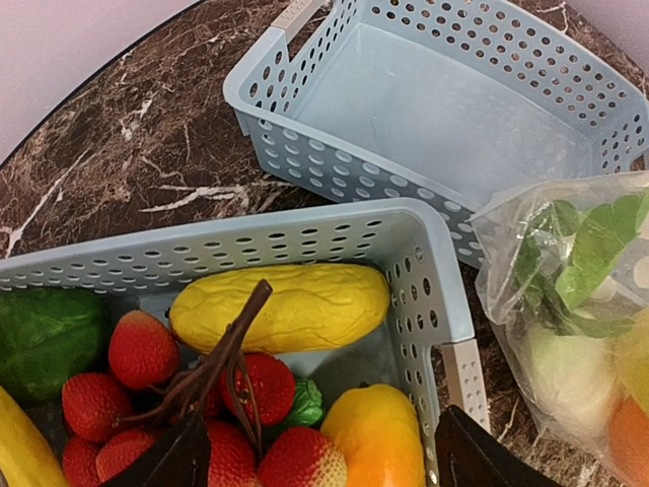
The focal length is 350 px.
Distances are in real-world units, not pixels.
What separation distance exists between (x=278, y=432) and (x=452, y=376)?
9.4 cm

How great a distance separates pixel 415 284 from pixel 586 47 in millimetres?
473

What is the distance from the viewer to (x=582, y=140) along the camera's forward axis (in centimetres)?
26.6

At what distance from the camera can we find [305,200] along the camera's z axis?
235mm

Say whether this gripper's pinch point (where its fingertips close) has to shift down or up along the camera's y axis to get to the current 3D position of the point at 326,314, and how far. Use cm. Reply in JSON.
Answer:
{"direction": "up", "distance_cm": 2.1}

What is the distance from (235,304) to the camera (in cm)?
16.6

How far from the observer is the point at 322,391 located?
0.197m

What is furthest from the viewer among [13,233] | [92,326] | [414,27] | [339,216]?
[414,27]

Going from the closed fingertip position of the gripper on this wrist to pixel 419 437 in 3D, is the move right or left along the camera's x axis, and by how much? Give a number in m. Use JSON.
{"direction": "right", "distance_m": 0.051}

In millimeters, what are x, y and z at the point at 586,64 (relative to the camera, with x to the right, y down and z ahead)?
(232, -154, 205)

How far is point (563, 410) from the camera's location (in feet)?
0.472

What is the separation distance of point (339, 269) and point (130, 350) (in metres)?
0.113

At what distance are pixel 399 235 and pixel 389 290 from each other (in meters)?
0.044

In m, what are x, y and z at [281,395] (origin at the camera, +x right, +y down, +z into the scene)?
(-0.017, 0.073, 0.158)

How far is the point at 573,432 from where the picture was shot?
149 mm

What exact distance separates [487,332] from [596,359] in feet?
0.286

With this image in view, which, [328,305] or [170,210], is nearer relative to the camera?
[328,305]

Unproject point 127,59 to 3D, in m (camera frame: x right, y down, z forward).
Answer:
(-0.186, -0.184, 0.276)

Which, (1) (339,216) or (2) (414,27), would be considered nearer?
(1) (339,216)

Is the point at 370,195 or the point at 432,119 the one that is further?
the point at 432,119

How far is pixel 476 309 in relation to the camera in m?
0.219

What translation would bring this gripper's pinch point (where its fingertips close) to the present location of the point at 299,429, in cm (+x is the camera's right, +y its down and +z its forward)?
(-1.0, 3.2, 5.4)

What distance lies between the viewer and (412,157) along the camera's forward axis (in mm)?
246

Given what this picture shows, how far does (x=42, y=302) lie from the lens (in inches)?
5.93

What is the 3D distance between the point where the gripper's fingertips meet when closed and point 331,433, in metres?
0.079

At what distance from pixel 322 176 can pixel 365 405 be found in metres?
0.127

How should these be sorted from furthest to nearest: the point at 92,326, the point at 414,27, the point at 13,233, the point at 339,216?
the point at 414,27 → the point at 13,233 → the point at 92,326 → the point at 339,216
